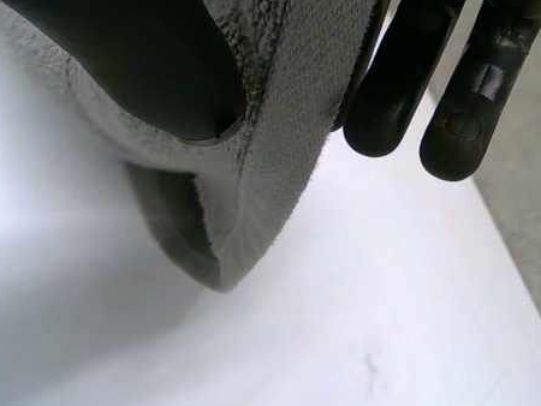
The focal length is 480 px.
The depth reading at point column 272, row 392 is 36.2 cm.
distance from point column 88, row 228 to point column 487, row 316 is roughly 49.2 cm
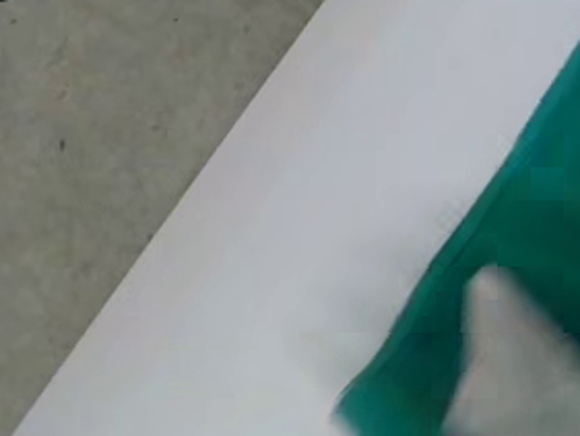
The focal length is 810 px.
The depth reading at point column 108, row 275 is 64.9 cm.
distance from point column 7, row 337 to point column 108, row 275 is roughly 8.9 cm
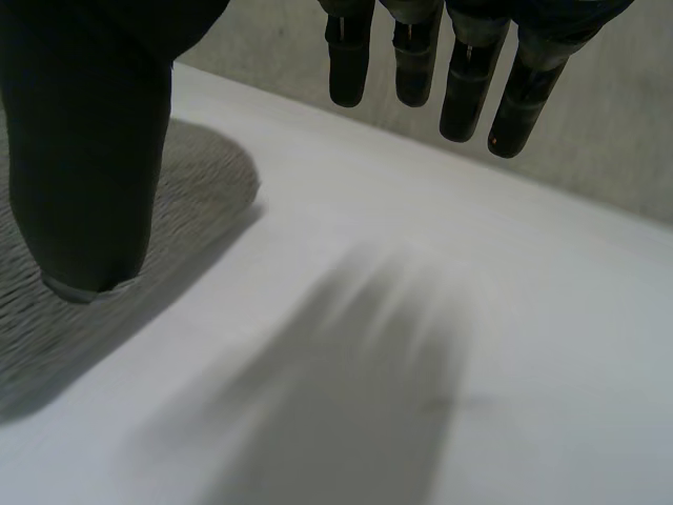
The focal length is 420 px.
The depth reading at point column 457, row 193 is 46.8 cm.
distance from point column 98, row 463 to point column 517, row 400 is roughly 19.0 cm
